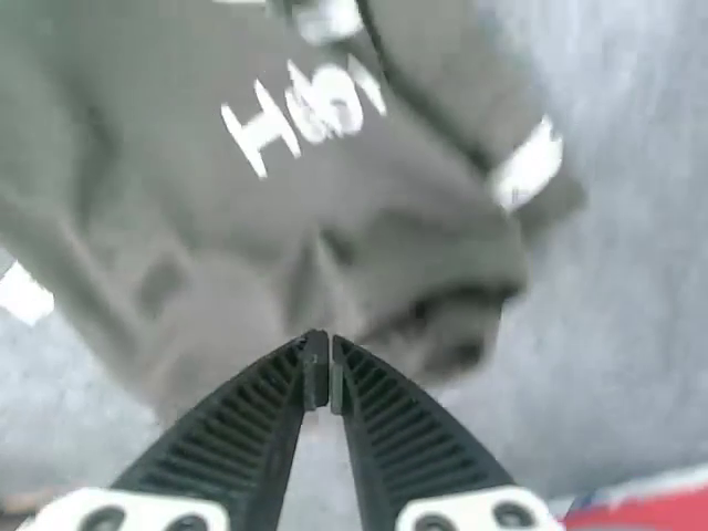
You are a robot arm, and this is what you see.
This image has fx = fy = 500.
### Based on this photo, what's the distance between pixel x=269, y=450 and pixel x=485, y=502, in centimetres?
3.9

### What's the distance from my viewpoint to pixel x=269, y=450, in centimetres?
9.1

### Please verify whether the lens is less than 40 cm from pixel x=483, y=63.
yep

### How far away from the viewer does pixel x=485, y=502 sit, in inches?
3.0

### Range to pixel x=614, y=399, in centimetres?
22.0

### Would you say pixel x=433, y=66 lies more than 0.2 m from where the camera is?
nope

